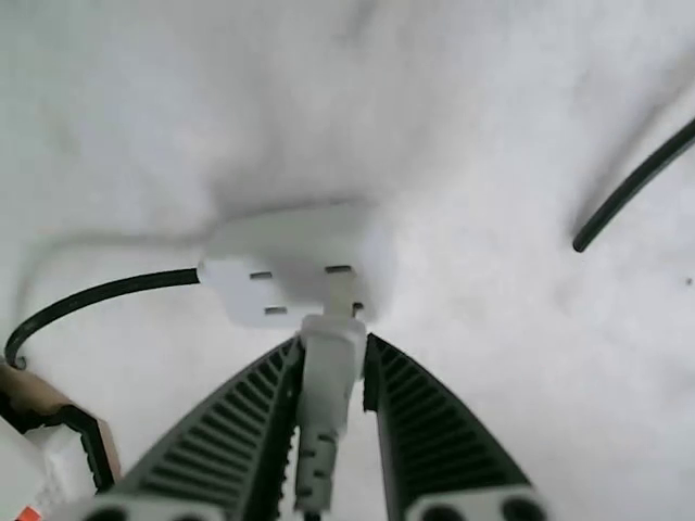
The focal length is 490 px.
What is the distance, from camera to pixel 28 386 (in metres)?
0.234

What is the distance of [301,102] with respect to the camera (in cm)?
12.1

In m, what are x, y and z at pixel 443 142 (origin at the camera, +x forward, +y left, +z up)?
(0.117, -0.025, 0.027)

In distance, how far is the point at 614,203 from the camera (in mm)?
111

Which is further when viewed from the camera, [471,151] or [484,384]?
[484,384]

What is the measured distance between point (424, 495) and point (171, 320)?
0.125 metres

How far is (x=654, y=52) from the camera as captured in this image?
9.6 cm

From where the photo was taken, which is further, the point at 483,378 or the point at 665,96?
the point at 483,378

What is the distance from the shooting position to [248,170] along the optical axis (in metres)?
0.136

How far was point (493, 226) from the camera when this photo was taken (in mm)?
125

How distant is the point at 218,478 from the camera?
8.1 centimetres

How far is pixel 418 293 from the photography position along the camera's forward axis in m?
0.143

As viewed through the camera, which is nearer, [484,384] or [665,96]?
[665,96]

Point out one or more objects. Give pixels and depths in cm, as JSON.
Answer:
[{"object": "outlet socket", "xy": [293, 254], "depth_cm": 13.4}, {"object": "two-prong plug", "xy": [326, 375], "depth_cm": 11.5}, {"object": "table", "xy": [488, 163], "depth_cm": 11.7}]

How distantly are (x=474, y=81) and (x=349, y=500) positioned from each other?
0.184 meters

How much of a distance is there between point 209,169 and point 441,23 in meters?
0.072

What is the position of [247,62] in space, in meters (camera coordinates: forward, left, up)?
(0.119, 0.022, 0.046)
